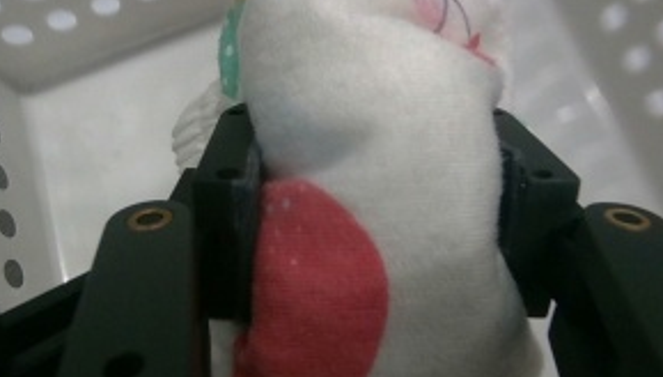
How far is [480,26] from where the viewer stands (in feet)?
0.32

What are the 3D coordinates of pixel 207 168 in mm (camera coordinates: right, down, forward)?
(-21, -3, 83)

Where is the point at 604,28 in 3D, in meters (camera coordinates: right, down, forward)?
(0.086, -0.050, 0.157)

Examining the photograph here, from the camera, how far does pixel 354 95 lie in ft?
0.27

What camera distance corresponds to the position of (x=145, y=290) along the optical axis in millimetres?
63

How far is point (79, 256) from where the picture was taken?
0.16 meters

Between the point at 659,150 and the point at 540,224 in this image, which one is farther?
the point at 659,150

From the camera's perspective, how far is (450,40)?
9.2 centimetres

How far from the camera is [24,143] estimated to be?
166 mm

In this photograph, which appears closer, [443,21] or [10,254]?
[443,21]

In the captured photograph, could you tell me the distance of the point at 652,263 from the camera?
68 mm

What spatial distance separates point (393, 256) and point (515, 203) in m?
0.02

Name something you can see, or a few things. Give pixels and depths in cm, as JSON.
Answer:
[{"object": "soft white cloth toy", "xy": [370, 132], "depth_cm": 8.1}]

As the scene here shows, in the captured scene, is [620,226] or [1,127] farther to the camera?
[1,127]

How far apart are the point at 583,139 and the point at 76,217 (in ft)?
0.56

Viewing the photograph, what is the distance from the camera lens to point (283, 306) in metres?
0.08

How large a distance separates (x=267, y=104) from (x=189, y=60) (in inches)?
4.02

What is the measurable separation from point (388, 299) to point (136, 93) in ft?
0.44
